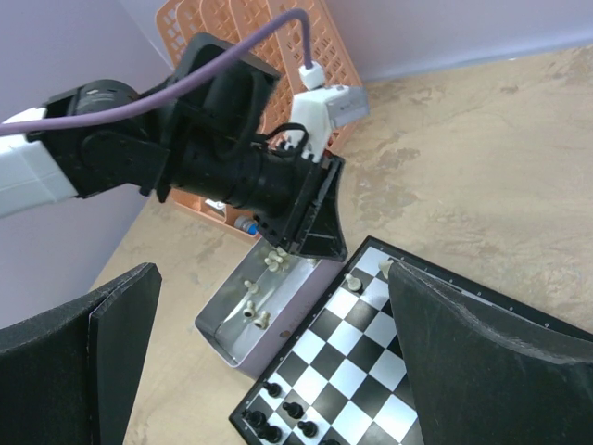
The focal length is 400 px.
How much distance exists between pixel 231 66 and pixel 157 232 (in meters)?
0.600

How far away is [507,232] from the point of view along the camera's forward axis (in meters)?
0.456

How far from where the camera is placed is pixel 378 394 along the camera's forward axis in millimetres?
402

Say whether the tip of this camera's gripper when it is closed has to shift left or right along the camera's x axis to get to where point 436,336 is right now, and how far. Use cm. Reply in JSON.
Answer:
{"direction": "right", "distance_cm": 4.6}

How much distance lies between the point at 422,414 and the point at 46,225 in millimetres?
832

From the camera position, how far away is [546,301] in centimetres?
39.6

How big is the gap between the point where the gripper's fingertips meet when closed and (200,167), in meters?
0.181

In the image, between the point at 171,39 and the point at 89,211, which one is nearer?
the point at 171,39

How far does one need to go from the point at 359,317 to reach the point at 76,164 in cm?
33.0

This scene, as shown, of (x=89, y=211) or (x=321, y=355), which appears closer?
(x=321, y=355)

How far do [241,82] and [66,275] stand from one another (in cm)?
70.0

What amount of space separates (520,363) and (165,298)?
66.4cm

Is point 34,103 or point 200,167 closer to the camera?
point 200,167

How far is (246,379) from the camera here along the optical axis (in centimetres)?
50.3

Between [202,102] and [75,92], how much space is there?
0.097 metres

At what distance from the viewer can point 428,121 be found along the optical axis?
617mm

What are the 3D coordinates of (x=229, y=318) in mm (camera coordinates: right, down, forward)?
(-95, 135, 560)

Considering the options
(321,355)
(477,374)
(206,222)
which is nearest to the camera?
(477,374)

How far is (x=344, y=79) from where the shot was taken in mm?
653

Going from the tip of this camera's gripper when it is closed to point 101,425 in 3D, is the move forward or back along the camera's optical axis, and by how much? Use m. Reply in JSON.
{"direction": "back", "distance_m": 0.052}

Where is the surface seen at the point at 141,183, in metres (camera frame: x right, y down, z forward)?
(-0.112, -0.028, 0.286)

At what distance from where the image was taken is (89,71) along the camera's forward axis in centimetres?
81.9

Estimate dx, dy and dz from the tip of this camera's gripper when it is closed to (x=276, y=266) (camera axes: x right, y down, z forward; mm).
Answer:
(-21, 46, 430)

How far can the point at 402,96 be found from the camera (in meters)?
0.685

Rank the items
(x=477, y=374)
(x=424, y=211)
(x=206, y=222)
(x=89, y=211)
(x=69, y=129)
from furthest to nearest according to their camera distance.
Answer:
(x=89, y=211), (x=206, y=222), (x=424, y=211), (x=69, y=129), (x=477, y=374)

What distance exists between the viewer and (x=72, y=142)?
0.852ft

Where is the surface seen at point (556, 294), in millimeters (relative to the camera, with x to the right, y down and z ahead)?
(250, 69, 395)
